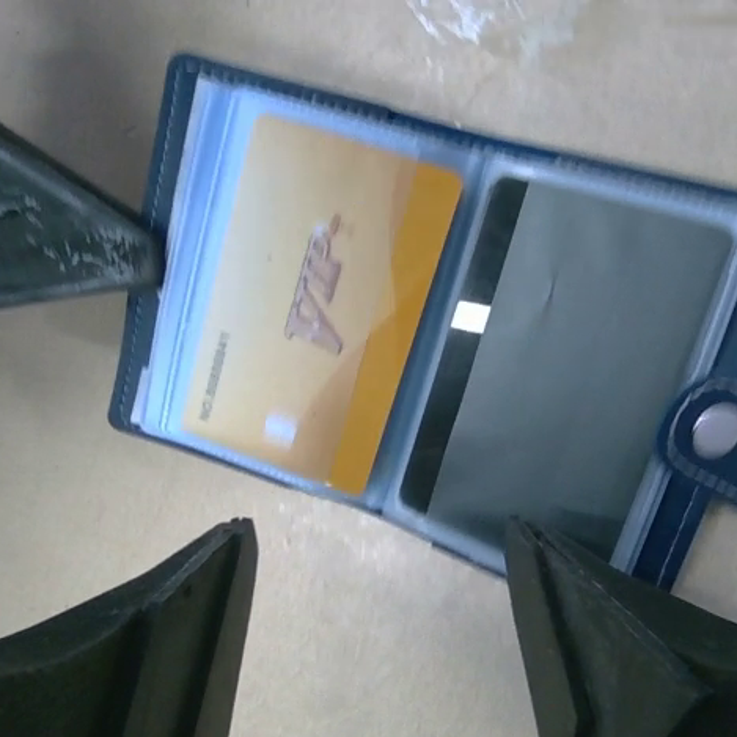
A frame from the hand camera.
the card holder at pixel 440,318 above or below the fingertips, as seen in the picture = above
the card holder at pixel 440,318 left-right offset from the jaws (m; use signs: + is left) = -0.014
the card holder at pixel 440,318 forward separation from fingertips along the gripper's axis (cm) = 4.5
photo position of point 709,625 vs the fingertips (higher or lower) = lower
